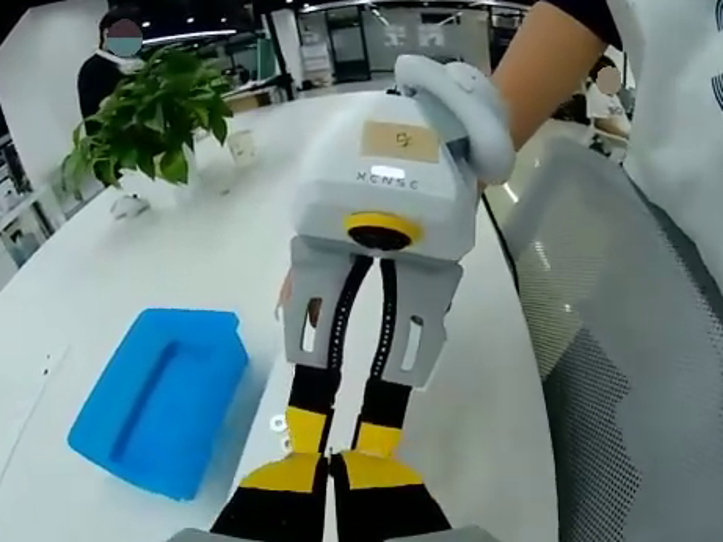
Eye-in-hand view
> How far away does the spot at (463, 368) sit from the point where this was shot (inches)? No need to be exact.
Roughly 10in.
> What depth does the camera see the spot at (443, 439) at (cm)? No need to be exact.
Roughly 22cm.
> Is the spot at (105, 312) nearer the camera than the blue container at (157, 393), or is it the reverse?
The blue container at (157, 393).
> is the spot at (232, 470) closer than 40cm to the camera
Yes.
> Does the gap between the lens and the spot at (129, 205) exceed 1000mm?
No.
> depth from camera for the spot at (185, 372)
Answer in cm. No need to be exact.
Roughly 28cm.
